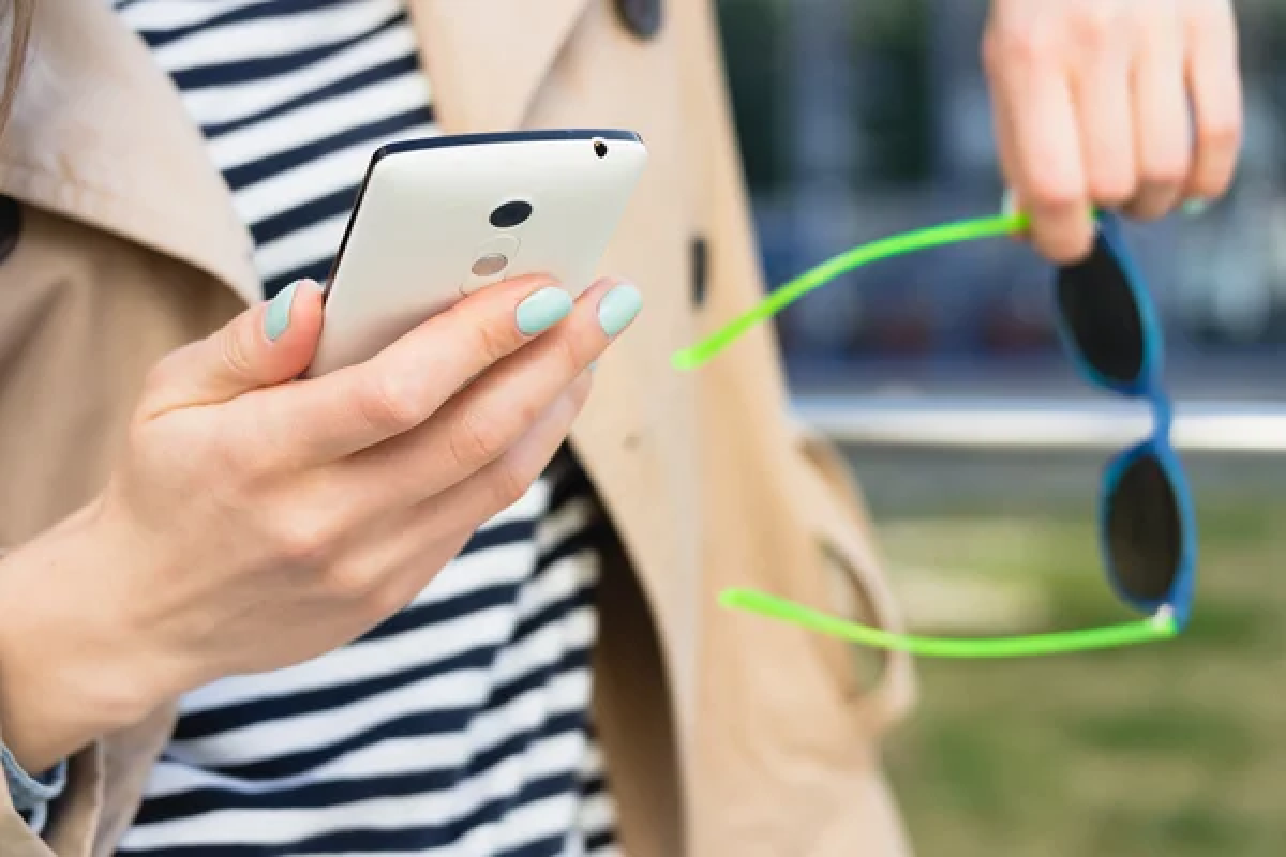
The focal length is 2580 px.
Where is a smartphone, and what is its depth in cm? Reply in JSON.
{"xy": [472, 228], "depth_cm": 59.3}
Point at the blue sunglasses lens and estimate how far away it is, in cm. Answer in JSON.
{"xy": [1102, 316], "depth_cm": 87.0}
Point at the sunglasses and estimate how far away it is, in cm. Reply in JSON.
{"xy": [1128, 478], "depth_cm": 89.2}
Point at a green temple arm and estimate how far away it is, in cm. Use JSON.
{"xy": [952, 645], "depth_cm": 83.2}
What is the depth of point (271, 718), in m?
0.722
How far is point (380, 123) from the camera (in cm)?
74.0
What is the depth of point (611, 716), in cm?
83.0
